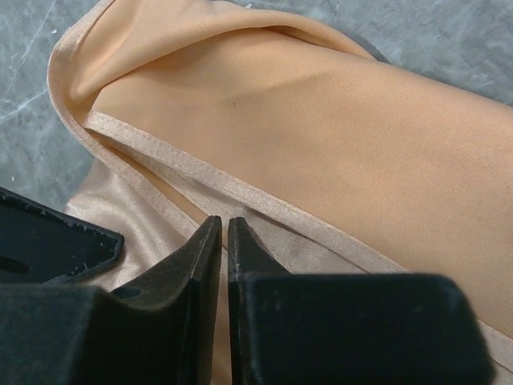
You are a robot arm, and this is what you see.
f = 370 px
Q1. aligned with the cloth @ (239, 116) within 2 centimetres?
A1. no

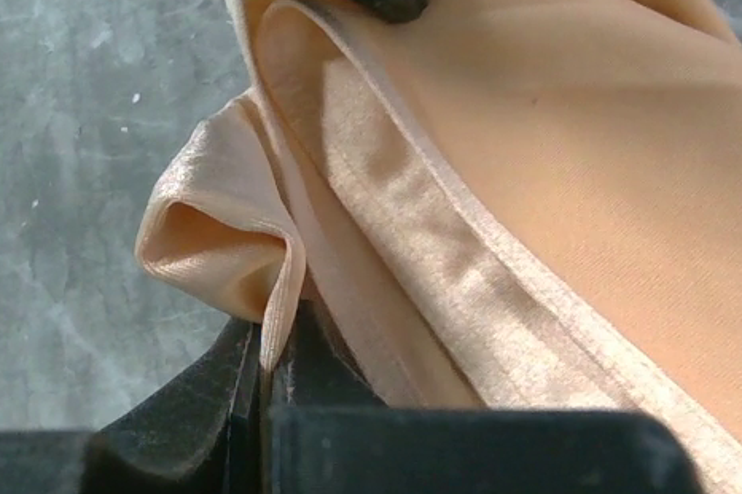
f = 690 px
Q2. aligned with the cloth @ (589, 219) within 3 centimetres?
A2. no

